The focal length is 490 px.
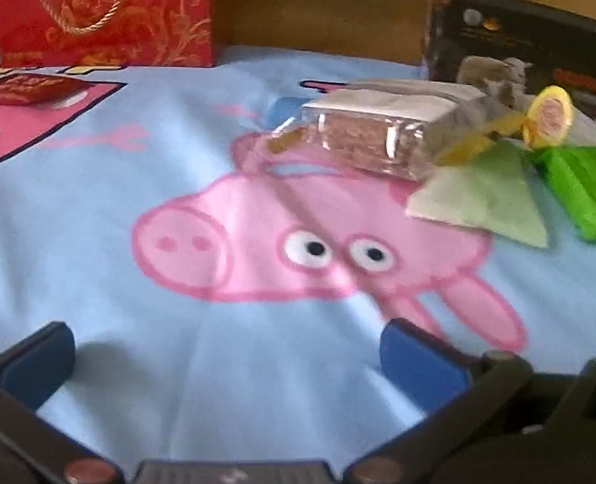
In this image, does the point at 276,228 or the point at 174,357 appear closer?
the point at 174,357

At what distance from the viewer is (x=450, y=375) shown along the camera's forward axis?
0.10 metres

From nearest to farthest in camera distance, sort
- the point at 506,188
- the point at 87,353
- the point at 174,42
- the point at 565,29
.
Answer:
the point at 87,353, the point at 506,188, the point at 565,29, the point at 174,42

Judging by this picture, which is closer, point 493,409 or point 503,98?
point 493,409

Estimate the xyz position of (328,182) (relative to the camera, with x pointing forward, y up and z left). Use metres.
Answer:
(0.231, 0.028, -0.015)

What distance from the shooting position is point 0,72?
358 mm

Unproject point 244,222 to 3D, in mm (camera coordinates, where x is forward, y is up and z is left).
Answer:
(196, 8, 22)

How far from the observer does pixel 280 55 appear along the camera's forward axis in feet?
1.32

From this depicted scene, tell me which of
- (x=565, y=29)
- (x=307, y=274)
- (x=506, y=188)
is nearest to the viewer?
(x=307, y=274)

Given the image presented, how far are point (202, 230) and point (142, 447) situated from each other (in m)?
0.10

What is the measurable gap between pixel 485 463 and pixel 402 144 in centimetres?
16.3

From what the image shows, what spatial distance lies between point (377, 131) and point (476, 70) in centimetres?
11.5

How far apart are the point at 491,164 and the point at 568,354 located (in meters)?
0.10

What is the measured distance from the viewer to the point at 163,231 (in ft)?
0.64

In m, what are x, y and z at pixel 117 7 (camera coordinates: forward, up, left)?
(0.339, 0.188, 0.141)

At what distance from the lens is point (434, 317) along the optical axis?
0.17 metres

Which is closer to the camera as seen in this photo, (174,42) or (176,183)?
(176,183)

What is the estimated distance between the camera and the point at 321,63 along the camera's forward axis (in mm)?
388

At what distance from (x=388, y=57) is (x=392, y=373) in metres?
0.40

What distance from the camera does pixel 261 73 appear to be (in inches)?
14.07

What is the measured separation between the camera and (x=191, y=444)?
123 millimetres

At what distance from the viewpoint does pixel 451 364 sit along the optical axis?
0.341ft
